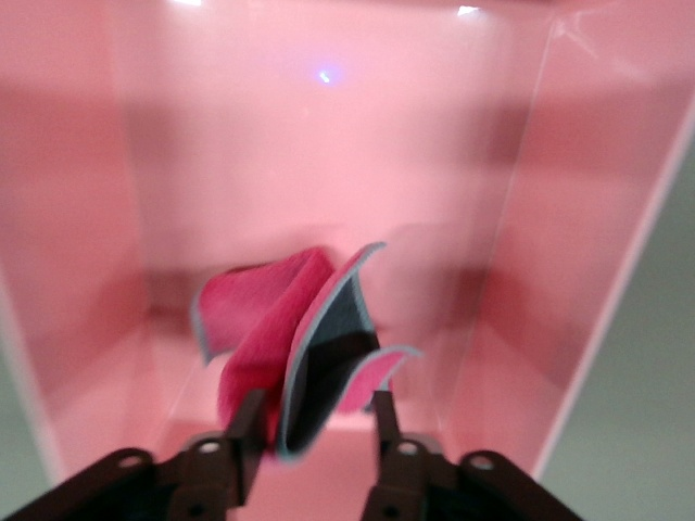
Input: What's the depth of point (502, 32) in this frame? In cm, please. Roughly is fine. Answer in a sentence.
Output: Relative to the camera, point (502, 32) sits at a depth of 21 cm.
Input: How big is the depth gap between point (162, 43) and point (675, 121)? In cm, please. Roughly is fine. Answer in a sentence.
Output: Subtracting the depth of point (675, 121) from that of point (162, 43) gives 6 cm.
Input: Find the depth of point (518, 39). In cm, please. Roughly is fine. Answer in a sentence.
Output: As far as I can tell, point (518, 39) is 21 cm from the camera.
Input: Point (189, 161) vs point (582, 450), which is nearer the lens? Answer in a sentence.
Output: Looking at point (189, 161) and point (582, 450), the camera sits closer to point (189, 161).
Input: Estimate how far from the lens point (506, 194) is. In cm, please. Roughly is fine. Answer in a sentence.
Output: Along the camera's viewing axis, point (506, 194) is 25 cm out.
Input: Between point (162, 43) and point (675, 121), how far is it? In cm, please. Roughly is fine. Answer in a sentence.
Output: The real-world distance between point (675, 121) and point (162, 43) is approximately 22 cm.
